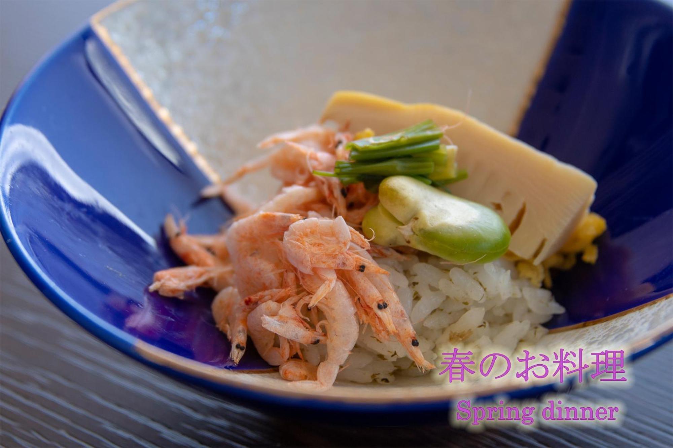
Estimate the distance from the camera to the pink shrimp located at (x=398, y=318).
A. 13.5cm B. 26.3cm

A. 13.5cm

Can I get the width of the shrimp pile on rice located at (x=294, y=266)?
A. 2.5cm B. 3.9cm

B. 3.9cm

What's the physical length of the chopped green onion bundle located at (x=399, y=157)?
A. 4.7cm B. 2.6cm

B. 2.6cm

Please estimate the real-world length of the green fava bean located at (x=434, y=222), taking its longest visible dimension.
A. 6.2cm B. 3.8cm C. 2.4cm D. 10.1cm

C. 2.4cm

